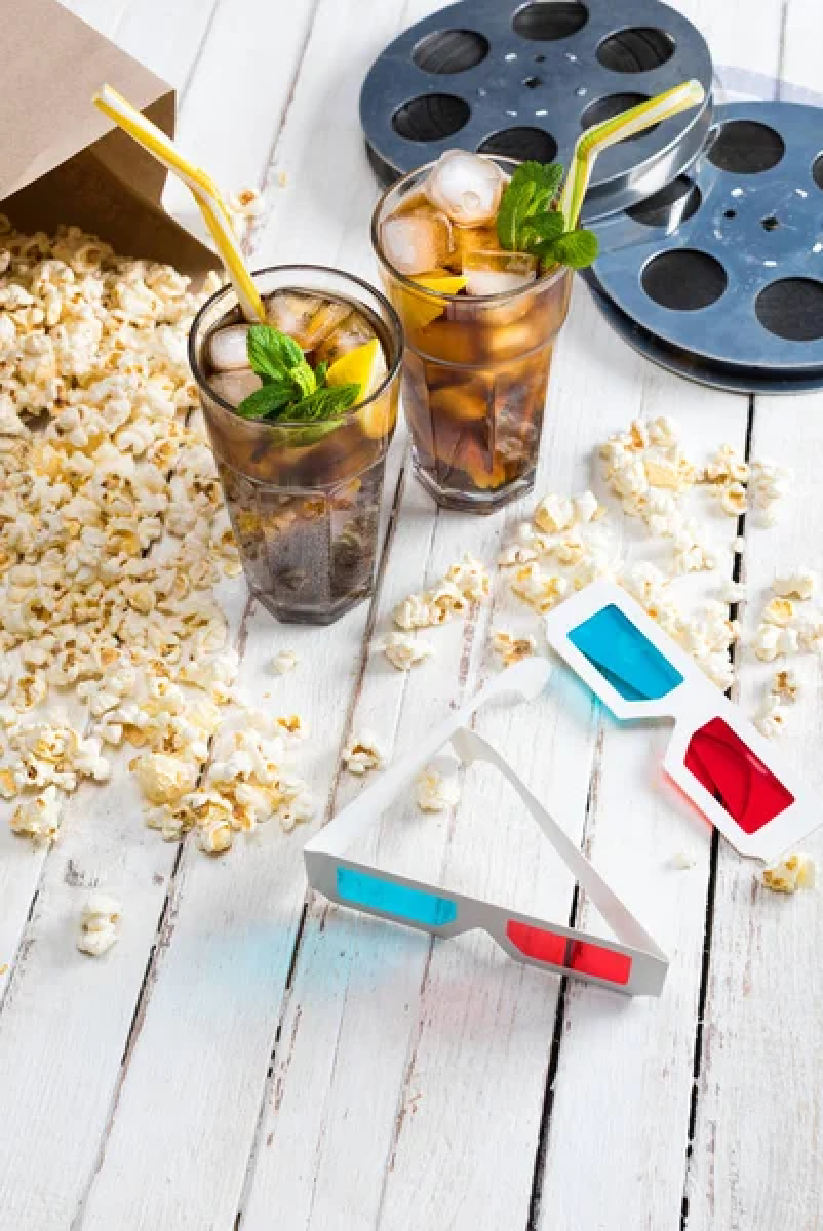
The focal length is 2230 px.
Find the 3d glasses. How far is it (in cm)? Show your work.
Position in the image: (477, 914)
Edges: (362, 795), (661, 979)
Apparent size = √((661 − 362)² + (979 − 795)²) = 351 px
True size ≈ 13.2 cm
Depth = focal length × true size / apparent size = 2230 × 13.2 / 351 = 83.9 cm
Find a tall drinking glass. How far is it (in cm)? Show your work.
Position in the image: (304, 462)
Edges: (300, 265), (308, 622)
Apparent size = √((308 − 300)² + (622 − 265)²) = 357 px
True size ≈ 14.1 cm
Depth = focal length × true size / apparent size = 2230 × 14.1 / 357 = 88.1 cm
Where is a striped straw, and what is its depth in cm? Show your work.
Position in the image: (198, 189)
Edges: (109, 87), (263, 319)
Apparent size = √((263 − 109)² + (319 − 87)²) = 278 px
True size ≈ 10.4 cm
Depth = focal length × true size / apparent size = 2230 × 10.4 / 278 = 83.4 cm
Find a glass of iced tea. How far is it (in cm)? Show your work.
Position in the image: (466, 329)
Edges: (446, 156), (491, 509)
Apparent size = √((491 − 446)² + (509 − 156)²) = 356 px
True size ≈ 14.1 cm
Depth = focal length × true size / apparent size = 2230 × 14.1 / 356 = 88.3 cm
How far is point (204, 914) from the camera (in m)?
0.86
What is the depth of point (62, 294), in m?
1.03
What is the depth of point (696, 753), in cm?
89.4
